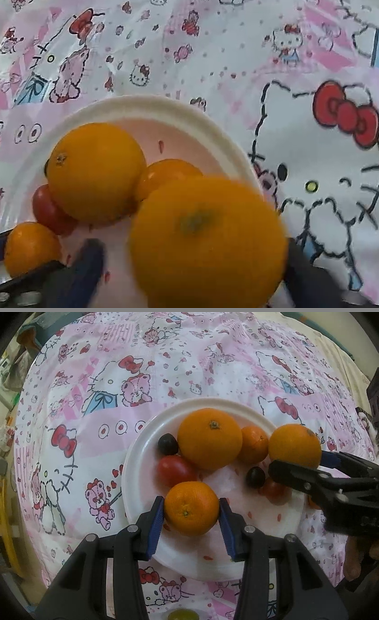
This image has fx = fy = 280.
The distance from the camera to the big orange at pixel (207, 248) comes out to eight centimetres.
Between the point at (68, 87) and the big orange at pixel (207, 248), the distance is twenty-one centimetres.
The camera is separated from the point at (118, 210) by sixteen centimetres.
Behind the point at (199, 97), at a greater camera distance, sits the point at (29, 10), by thirteen centimetres.
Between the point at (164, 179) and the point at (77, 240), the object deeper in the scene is the point at (77, 240).
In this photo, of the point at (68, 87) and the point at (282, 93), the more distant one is the point at (68, 87).
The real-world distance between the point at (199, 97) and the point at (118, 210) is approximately nine centimetres.
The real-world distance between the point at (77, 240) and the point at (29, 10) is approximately thirty-five centimetres.
